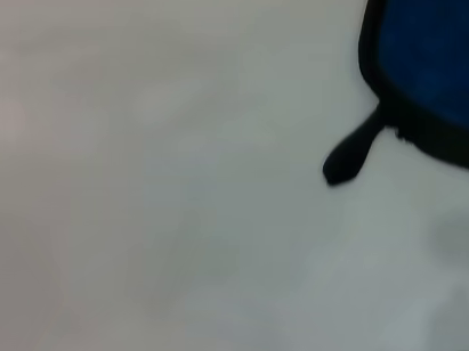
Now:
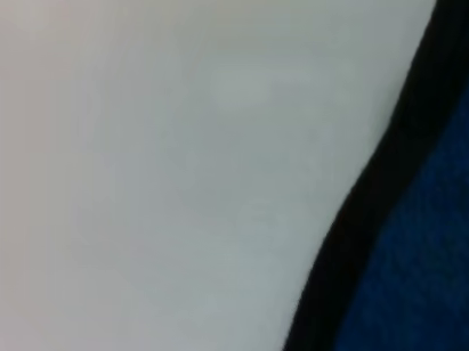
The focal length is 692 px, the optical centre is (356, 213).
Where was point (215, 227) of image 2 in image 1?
[317, 3]
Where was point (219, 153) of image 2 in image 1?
out of view
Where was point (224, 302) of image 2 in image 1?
[326, 31]
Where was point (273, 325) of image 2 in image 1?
[346, 35]
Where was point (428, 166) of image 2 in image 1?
out of view
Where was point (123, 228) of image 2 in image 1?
[282, 11]
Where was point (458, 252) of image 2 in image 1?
out of view
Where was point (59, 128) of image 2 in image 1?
out of view
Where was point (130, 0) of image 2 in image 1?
out of view
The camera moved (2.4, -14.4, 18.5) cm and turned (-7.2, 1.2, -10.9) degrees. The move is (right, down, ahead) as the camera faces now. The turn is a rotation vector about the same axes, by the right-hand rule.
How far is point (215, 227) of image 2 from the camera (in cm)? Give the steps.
Match in image 1: (317, 3)
Lens distortion: small
With the camera's turn undone = (317, 3) rotated by (7.2, -1.2, 10.9) degrees = (351, -101)
Shift in y = -101 - 227 = -328 px
Pixels from centre = -101 - 213 = -314 px
Depth = (focal length * move down - pixels from centre * move ahead) / shift = (692 * (-14.4) - (-314) * 18.5) / (-328) = (-9964.8 - (-5809)) / (-328) = -4155.8 / (-328) = 12.7 cm
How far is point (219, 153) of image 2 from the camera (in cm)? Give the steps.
Match in image 1: out of view, so can't triangulate
Depth: about 12.5 cm
